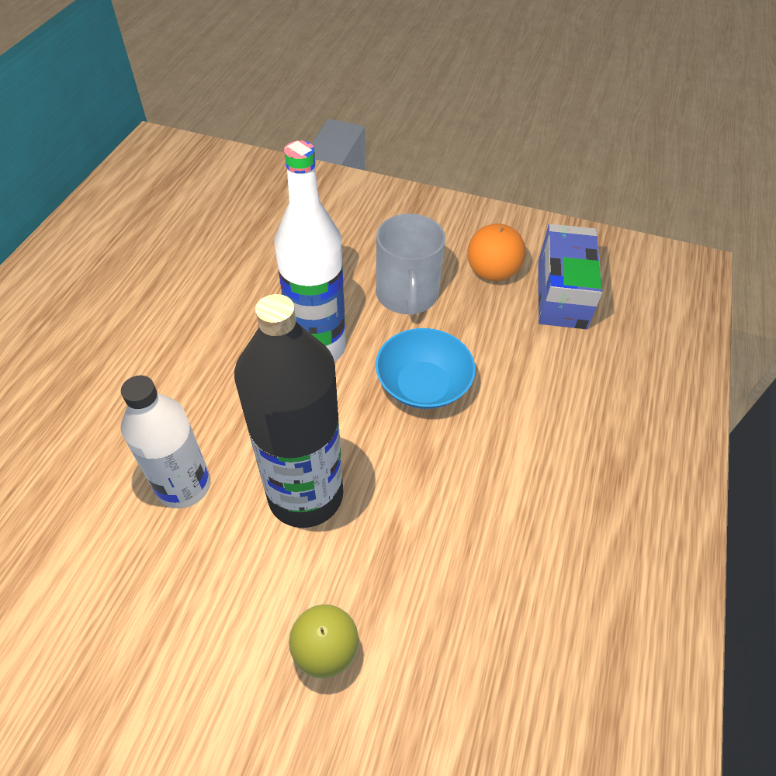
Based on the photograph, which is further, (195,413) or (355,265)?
(355,265)

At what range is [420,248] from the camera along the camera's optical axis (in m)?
0.945

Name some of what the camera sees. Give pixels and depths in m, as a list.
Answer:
- bottle (164, 444): 0.644 m
- bowl (425, 368): 0.871 m

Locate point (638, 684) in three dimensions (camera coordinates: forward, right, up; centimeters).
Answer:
(64.9, 24.7, -29.2)

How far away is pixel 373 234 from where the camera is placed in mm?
1031

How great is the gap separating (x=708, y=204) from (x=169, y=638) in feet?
7.688

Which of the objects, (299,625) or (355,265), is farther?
(355,265)

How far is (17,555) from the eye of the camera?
2.333ft

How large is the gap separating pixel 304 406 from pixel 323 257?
0.235 m

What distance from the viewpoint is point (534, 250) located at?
40.10 inches

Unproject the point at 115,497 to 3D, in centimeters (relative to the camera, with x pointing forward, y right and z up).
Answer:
(75.4, -31.3, -12.6)

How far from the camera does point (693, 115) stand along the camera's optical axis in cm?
268.1

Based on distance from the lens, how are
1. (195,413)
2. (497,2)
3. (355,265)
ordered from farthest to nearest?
(497,2)
(355,265)
(195,413)

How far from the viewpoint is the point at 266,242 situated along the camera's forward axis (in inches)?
39.92

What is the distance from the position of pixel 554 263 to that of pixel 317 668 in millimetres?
592

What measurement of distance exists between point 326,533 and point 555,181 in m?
2.020

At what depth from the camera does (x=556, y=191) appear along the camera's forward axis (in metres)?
2.366

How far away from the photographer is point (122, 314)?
0.919 m
